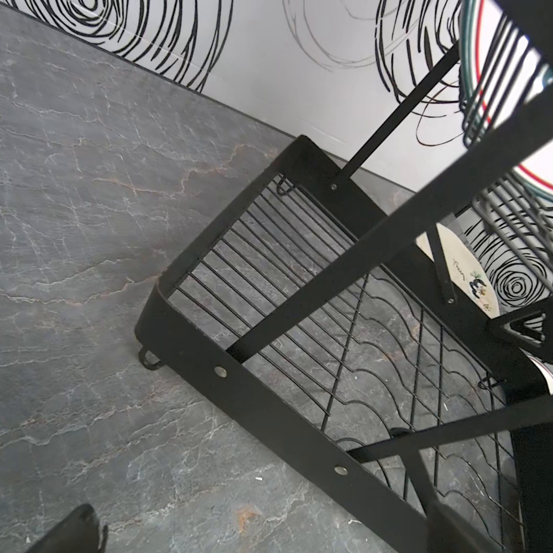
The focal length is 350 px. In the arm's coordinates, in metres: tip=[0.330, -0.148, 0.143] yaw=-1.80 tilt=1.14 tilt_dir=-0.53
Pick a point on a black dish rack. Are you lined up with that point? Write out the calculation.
Black dish rack: at (255, 334)
Spot straight below the gripper: (126, 547)
Error right in the picture ≈ 0.023 m
Error up in the picture ≈ 0.085 m
Picture right, in the arm's axes = (cos(yaw), sin(yaw)) = (cos(-1.80), sin(-1.80)) = (-0.227, -0.974)
Picture up, in the arm's axes = (-sin(yaw), cos(yaw)) = (0.974, -0.227)
Move = error right × picture right + error up × picture up = 0.023 × (-0.227, -0.974) + 0.085 × (0.974, -0.227) = (0.078, -0.042) m
New position = tip + move = (0.330, -0.148) + (0.078, -0.042) = (0.408, -0.190) m
Distance to move = √(0.078² + (-0.042)²) = 0.089 m
Lined up (within 0.02 m)? 0.089 ≥ 0.02, so no
